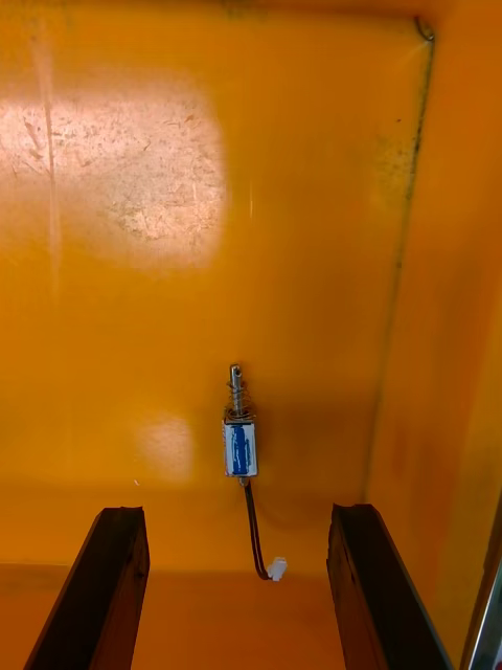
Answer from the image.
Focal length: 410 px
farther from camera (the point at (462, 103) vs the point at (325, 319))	The point at (325, 319).
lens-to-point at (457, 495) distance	13.6cm.
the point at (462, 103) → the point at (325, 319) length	9.6cm.
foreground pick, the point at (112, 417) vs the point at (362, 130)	The point at (362, 130).
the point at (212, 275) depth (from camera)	18.3cm.
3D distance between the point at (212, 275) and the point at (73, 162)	7.4cm.
